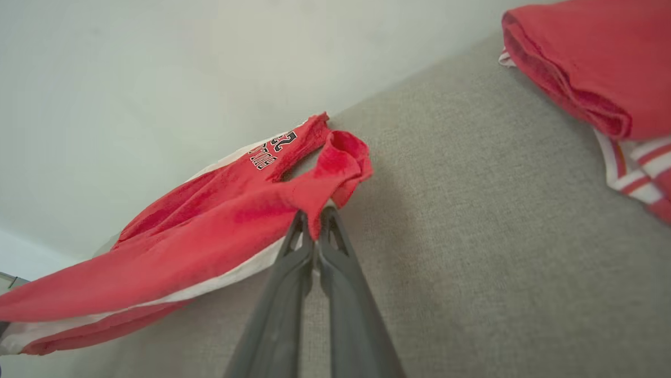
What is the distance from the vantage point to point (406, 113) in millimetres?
291

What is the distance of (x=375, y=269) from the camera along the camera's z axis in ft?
0.630

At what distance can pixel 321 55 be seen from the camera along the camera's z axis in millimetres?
427

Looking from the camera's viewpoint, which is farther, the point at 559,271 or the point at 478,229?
the point at 478,229

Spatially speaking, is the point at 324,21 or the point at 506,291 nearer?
the point at 506,291

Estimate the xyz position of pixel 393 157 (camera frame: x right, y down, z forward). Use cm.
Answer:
(5.2, -2.9, 25.5)

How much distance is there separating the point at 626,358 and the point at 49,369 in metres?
0.571

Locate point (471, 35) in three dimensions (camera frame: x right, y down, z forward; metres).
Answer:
(0.199, -0.226, 0.406)

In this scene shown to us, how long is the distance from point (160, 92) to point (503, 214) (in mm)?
538

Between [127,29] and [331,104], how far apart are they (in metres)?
0.334

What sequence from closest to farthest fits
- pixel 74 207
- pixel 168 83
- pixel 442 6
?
pixel 442 6
pixel 168 83
pixel 74 207

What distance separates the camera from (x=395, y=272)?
184 mm

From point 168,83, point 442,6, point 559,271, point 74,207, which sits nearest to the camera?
point 559,271

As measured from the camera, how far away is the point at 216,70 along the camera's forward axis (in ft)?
1.445

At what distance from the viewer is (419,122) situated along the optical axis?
270 millimetres

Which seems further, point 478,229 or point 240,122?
point 240,122

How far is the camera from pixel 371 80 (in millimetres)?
458

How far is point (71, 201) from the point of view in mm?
689

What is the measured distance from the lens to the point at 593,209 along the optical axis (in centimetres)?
15.0

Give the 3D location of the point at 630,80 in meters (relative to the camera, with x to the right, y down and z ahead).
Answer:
(0.168, -0.061, 0.154)

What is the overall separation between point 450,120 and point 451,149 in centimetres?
3.9

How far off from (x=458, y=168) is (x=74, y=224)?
1.037 m

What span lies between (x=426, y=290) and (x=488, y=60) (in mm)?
240
